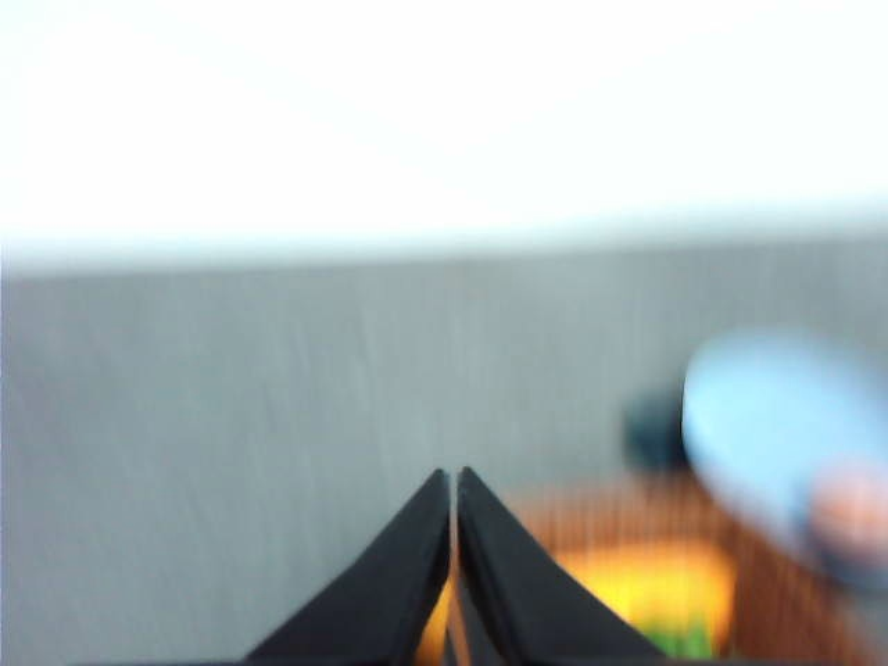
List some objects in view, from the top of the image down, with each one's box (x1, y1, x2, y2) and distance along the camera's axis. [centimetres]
light blue plate: [683, 330, 888, 587]; 53.1 cm
black object: [623, 390, 688, 472]; 51.5 cm
pink object: [810, 461, 888, 567]; 44.5 cm
brown box: [508, 475, 878, 666]; 33.9 cm
yellow object: [554, 541, 737, 645]; 33.4 cm
green object: [642, 620, 715, 659]; 32.2 cm

